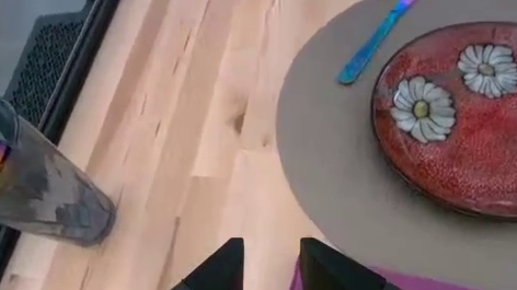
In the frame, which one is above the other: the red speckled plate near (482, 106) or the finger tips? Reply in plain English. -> The red speckled plate near (482, 106) appears above the finger tips in the frame.
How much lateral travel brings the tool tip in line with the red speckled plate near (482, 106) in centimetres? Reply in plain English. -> The left/right gap between the gripper fingers and the red speckled plate near (482, 106) measures 21.8 centimetres right.
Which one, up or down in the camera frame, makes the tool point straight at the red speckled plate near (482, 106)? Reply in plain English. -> Aiming the end effector at the red speckled plate near (482, 106) requires, in the camera image, a move up.
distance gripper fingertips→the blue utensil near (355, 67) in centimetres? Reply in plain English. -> Straight-line range from the fingertips to the blue utensil near (355, 67): 34.5 centimetres.
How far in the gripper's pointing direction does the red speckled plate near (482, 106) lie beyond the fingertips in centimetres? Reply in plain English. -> The gripper's remaining advance to be level with the red speckled plate near (482, 106) is 24.8 centimetres.
